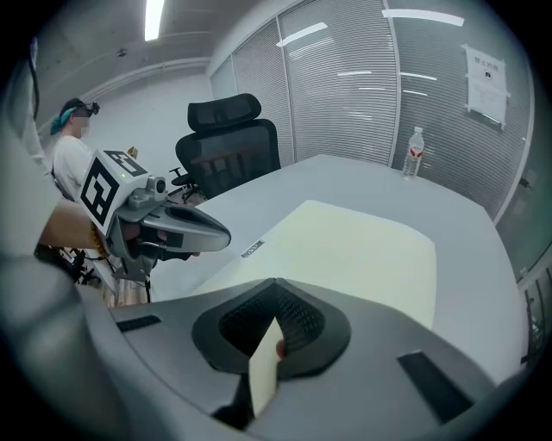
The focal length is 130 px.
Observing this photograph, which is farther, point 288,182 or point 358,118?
point 358,118

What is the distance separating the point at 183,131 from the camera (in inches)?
87.20

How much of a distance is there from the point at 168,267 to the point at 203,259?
92 mm

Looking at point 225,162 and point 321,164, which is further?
point 321,164

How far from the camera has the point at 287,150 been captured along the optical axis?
5.313 ft

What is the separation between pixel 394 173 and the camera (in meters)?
0.475

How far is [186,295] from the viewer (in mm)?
182

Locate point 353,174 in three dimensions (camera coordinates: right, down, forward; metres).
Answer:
(0.324, -0.187, 0.497)

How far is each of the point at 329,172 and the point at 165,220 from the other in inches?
22.63

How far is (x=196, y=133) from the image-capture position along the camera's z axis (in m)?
0.452

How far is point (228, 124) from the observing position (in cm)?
51.3

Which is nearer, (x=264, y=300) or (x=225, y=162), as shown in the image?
(x=264, y=300)

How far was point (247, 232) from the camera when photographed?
29.4 cm

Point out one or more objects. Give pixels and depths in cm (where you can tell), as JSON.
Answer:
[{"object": "black office chair", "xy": [229, 139], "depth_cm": 53.8}, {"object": "folder", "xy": [362, 249]}, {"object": "person", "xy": [73, 145]}, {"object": "water bottle", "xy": [415, 153]}]

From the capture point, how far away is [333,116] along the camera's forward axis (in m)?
0.979

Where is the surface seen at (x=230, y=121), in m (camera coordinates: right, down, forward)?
(-0.216, -0.451, 0.513)

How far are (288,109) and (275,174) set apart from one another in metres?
1.274

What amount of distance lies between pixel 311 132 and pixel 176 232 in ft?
5.038
